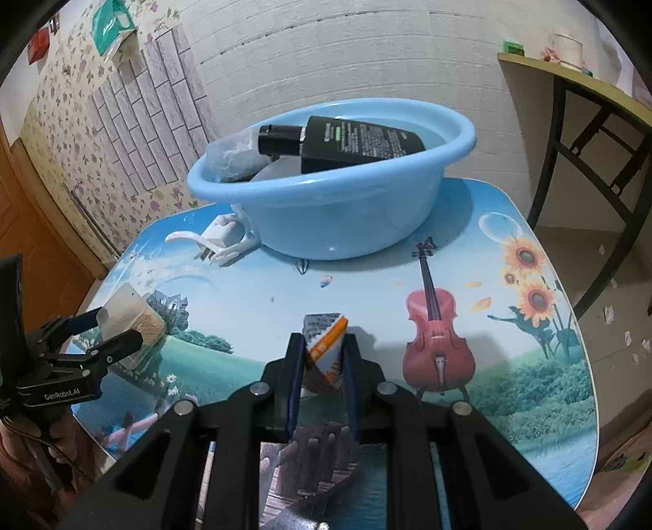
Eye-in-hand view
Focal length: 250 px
Query: I'd like the distance from the camera to the small orange-and-grey packet. (in cm) Digits only.
Result: 10.6
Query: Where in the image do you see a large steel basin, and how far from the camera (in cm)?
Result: not in view
Query: Can you see the blue basin? True or false?
Result: true
